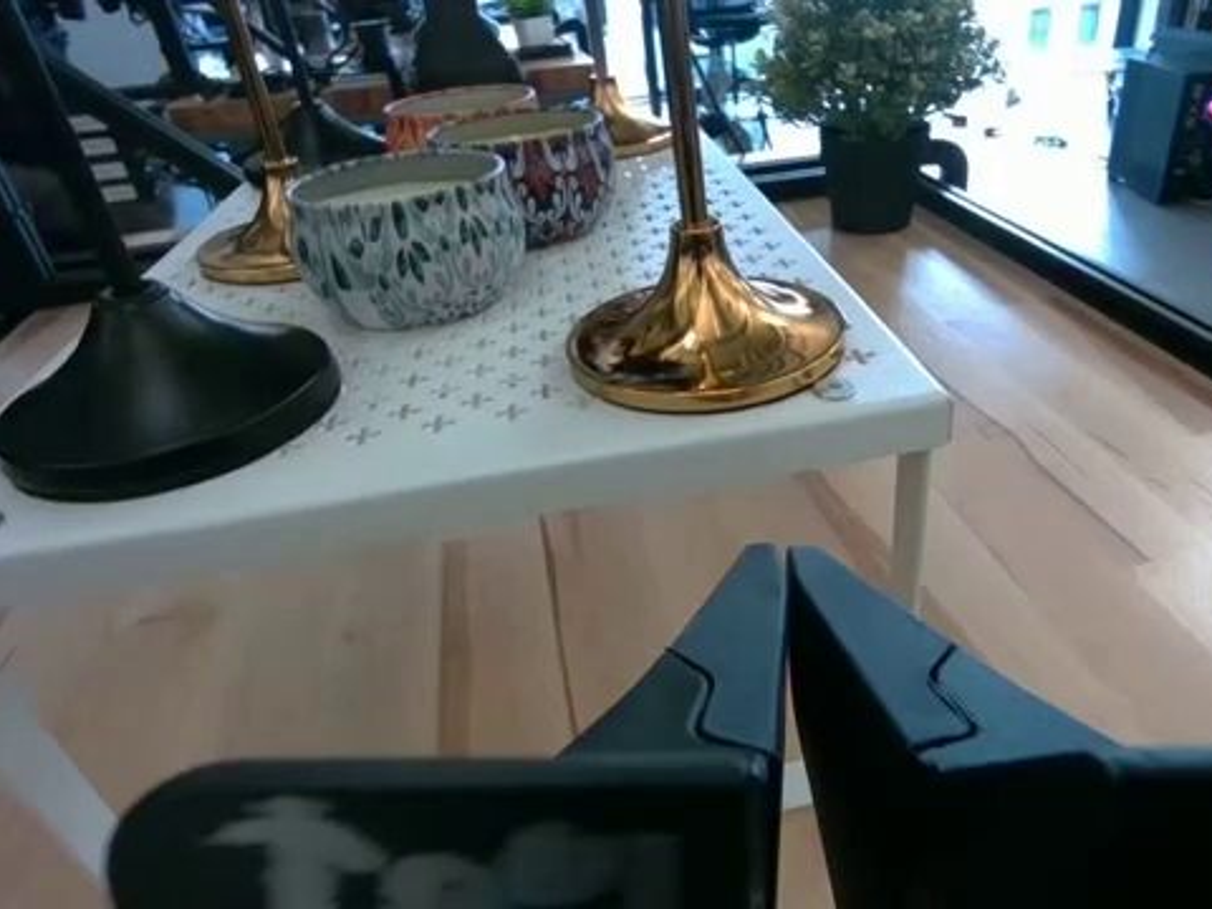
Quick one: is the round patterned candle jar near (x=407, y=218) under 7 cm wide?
Yes
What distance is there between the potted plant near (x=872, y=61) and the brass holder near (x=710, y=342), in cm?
46.5 cm
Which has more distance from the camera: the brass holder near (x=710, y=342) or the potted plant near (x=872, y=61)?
The potted plant
